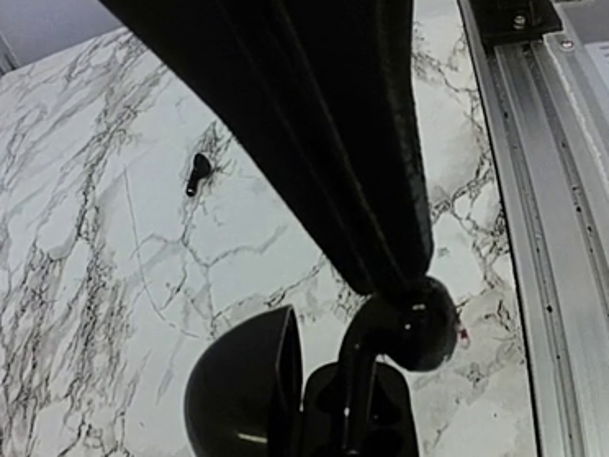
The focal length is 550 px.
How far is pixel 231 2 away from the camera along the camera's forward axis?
62 millimetres

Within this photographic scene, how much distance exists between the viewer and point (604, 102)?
0.325 meters

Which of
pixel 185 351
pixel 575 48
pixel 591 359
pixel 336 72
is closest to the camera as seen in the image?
pixel 336 72

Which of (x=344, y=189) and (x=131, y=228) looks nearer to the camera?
(x=344, y=189)

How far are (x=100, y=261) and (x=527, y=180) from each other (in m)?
0.291

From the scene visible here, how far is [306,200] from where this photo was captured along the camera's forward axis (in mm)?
75

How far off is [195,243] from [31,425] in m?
0.158

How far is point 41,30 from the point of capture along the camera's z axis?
79.1cm

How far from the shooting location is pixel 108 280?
36.1 cm

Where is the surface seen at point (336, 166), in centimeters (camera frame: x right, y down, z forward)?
(0.4, -0.8, 7.1)

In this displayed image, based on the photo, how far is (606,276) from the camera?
246 mm

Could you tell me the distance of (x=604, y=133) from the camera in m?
0.308

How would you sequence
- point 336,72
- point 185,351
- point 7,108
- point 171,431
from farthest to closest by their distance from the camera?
point 7,108, point 185,351, point 171,431, point 336,72

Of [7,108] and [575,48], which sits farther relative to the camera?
[7,108]

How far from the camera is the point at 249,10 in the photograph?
0.206 ft

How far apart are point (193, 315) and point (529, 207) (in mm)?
202

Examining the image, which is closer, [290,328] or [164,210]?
[290,328]

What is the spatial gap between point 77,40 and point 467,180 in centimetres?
71.8

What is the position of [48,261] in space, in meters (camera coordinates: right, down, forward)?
(-0.200, 0.026, 0.401)

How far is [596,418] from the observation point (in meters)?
0.203

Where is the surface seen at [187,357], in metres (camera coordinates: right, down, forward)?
(-0.065, 0.071, 0.296)

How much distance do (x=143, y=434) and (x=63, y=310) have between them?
130mm

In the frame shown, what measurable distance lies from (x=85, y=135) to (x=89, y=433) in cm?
32.9
